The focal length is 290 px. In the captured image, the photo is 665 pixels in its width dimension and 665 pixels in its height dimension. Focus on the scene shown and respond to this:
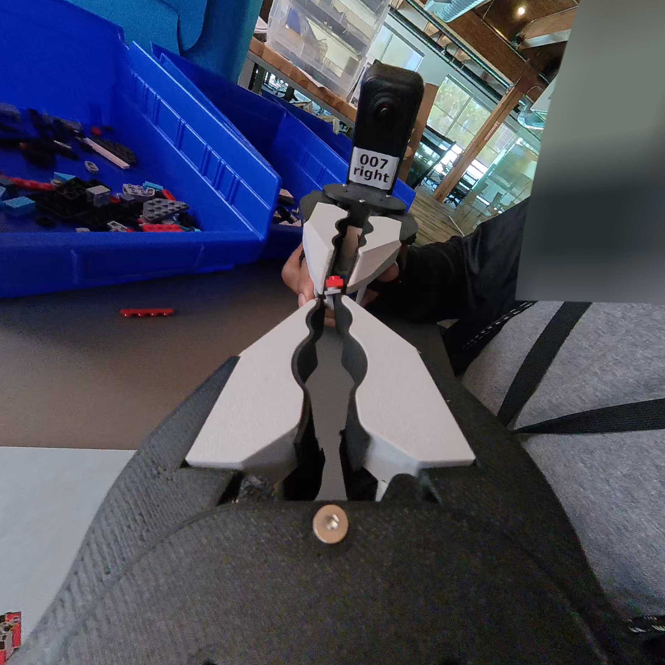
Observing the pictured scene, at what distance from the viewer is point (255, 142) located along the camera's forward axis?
0.49 meters

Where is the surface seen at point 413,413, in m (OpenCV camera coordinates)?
(0.021, 0.021, 0.075)

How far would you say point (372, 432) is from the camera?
0.07 metres

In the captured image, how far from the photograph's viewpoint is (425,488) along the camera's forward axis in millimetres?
61

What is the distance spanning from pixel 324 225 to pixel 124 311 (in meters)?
0.15

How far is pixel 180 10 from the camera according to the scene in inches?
13.53

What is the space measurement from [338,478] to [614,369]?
195 mm

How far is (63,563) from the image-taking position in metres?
0.12

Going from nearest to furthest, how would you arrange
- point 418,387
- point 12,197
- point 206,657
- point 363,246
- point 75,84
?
point 206,657 < point 418,387 < point 363,246 < point 12,197 < point 75,84

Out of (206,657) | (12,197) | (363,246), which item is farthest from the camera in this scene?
(12,197)

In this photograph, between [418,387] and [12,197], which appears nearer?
[418,387]

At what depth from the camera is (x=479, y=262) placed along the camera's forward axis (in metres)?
0.40

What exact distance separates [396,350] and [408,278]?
0.907 ft

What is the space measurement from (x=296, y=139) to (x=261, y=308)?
0.36 m

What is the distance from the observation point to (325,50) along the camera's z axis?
1228 mm

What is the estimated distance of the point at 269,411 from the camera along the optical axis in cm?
7.6

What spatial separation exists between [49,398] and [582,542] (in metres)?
0.31

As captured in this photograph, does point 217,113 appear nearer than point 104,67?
Yes

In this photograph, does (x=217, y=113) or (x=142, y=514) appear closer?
(x=142, y=514)

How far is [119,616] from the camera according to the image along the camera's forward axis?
41 mm

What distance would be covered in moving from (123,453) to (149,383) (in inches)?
1.73

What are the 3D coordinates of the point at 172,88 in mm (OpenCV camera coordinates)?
(-155, -238, 277)

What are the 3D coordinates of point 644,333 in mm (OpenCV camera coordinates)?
(198, 1, 183)
